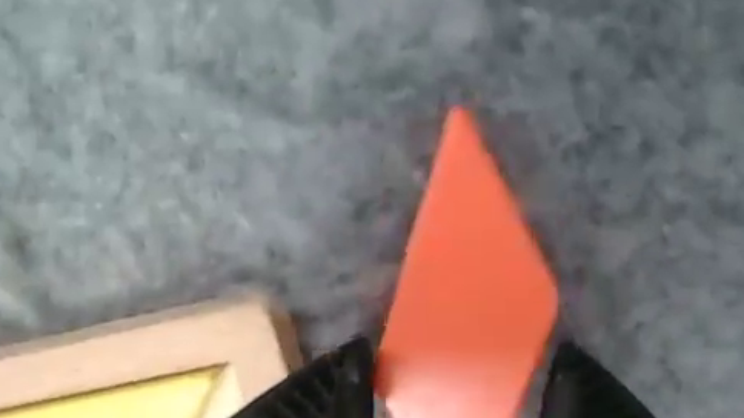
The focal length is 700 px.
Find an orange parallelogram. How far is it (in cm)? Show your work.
Location: (465, 306)
Edges: (393, 298), (544, 345)
Apparent size = √((544 − 393)² + (345 − 298)²) = 158 px
True size ≈ 2.5 cm
Depth = focal length × true size / apparent size = 700 × 2.5 / 158 = 11.1 cm
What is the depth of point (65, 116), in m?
0.12
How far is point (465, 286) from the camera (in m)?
0.11
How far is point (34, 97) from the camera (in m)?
0.12
